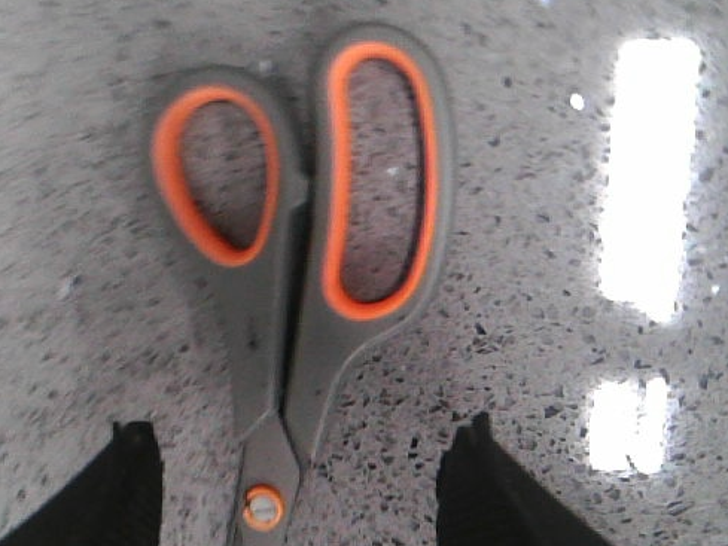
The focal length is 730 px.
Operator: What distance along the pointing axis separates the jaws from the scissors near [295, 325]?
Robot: about 0.07 metres
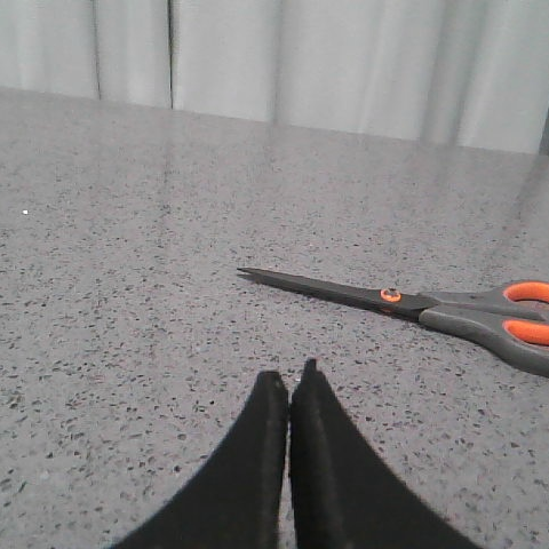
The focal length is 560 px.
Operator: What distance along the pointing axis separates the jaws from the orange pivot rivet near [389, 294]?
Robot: about 0.17 metres
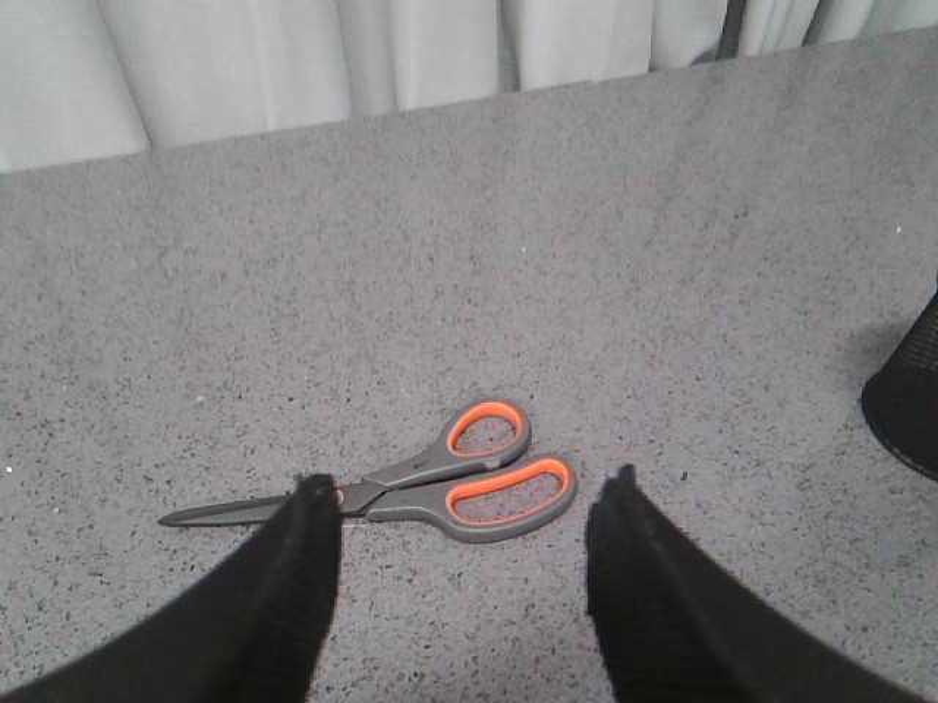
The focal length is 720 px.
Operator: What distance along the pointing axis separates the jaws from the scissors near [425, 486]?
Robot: about 0.21 metres
